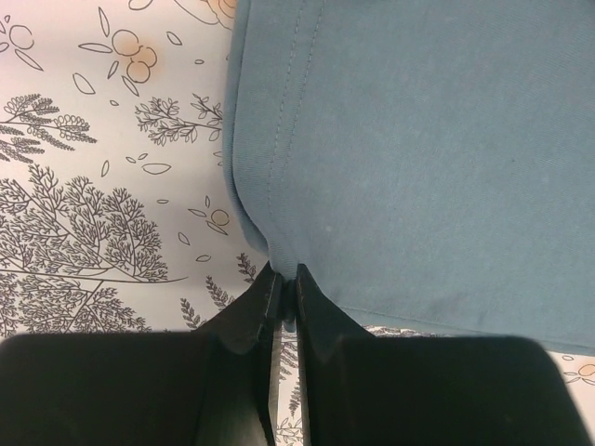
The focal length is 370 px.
[request] The point at [187, 221] — depth?
[reply] 15.4 centimeters
[request] Which of the two, the point at [574, 376] or the point at [508, 96], is further from the camera?
[reply] the point at [508, 96]
[request] Checking: how far is the point at [381, 101] from my camera right now?
[reply] 12.7 centimeters
[request] What distance is the point at [256, 40] from the camera at?
[reply] 12.1 centimeters
[request] distance from camera to the point at [526, 49]?
[reply] 12.0 centimeters
[request] How far is the point at [574, 376] to the point at [508, 96]?
[reply] 12.3 centimeters
[request] Estimate depth: the point at [456, 72].
[reply] 12.3 centimeters
